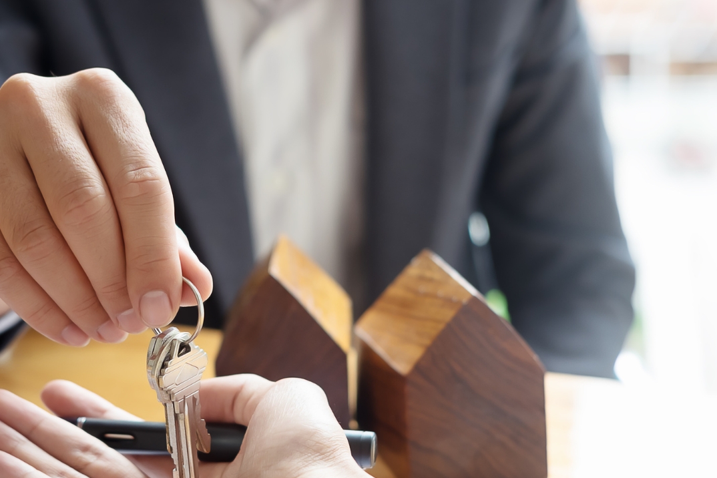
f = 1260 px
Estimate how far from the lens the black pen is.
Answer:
0.508m.
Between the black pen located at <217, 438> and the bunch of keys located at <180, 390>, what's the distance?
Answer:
0.027m.
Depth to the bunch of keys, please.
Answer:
0.497m.
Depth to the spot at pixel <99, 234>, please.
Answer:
0.488m.
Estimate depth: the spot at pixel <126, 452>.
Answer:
0.529m.
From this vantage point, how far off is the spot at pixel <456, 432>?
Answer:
0.545m.
